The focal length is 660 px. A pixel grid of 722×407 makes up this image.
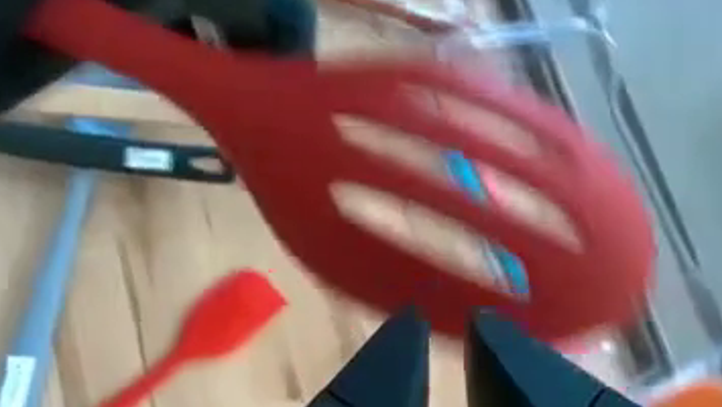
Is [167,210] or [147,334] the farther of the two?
[167,210]

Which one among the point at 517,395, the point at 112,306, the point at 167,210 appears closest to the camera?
the point at 517,395

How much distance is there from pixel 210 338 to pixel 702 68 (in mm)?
2209

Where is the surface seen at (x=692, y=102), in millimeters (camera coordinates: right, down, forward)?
(1062, -322, 2071)

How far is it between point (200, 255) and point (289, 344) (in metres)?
0.080

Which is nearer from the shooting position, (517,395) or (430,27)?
(517,395)

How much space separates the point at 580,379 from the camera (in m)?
0.076

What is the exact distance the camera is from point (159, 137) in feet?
1.359

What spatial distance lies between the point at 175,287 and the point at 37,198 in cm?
9.6

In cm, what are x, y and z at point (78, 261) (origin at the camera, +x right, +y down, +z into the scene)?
(-16.5, 3.4, 39.6)

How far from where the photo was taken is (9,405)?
13.48 inches

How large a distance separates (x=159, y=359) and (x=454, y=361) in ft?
0.647

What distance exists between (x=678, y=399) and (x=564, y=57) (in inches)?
12.47

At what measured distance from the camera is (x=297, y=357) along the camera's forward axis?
0.420m

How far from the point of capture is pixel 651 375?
0.503 meters

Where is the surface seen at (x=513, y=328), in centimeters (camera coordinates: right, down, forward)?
(2.2, 1.8, 9.3)

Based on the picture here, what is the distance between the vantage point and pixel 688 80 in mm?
2110

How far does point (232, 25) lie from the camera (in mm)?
195

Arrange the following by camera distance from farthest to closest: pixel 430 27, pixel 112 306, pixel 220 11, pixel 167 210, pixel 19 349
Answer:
pixel 430 27
pixel 167 210
pixel 112 306
pixel 19 349
pixel 220 11

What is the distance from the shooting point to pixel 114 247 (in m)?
0.406

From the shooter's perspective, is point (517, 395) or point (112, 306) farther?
point (112, 306)

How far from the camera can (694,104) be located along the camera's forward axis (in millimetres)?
2071

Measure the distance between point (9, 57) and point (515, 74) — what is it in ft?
1.619
